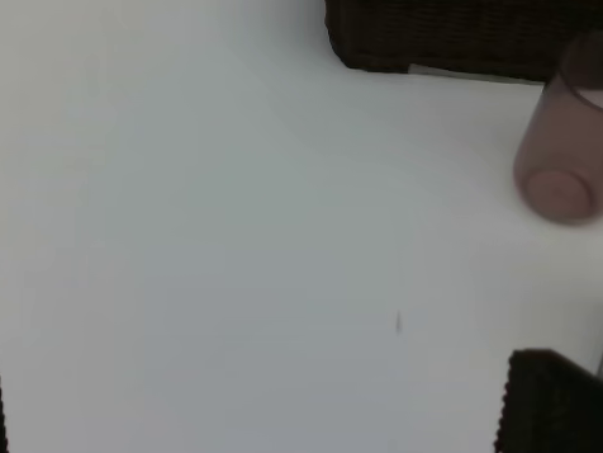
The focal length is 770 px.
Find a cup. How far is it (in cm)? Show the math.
Pixel: (573, 160)
Opposite edges: (572, 42), (572, 222)
Apparent size = 222 - 42 = 180 px
True size ≈ 10.6 cm
Distance from the camera = focal length · true size / apparent size = 770 · 10.6 / 180 = 45.3 cm
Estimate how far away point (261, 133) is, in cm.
50.0
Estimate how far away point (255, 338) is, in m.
0.408
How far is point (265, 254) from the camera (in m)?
0.441
